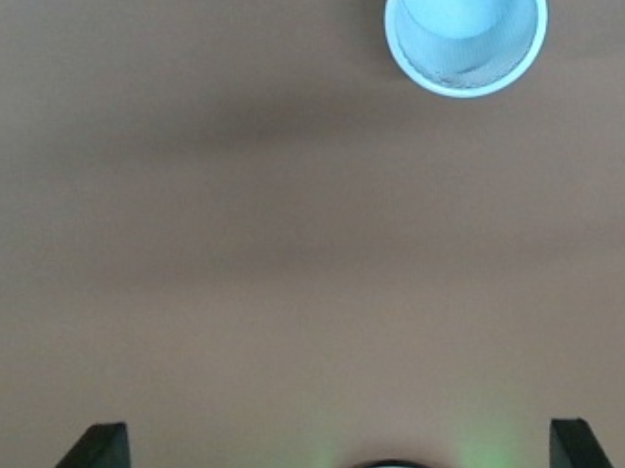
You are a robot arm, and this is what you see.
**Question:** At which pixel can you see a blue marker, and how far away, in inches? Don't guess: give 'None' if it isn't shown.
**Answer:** None

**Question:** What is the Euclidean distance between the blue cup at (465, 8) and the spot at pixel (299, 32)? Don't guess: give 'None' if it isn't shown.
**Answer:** 4.6 inches

